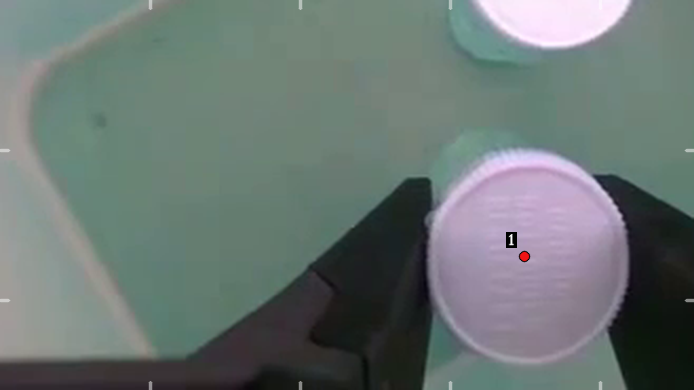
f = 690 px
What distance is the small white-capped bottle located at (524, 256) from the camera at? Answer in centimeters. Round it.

The distance from the camera to the small white-capped bottle located at (524, 256) is 9 cm.

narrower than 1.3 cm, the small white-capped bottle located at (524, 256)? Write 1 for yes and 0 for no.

0

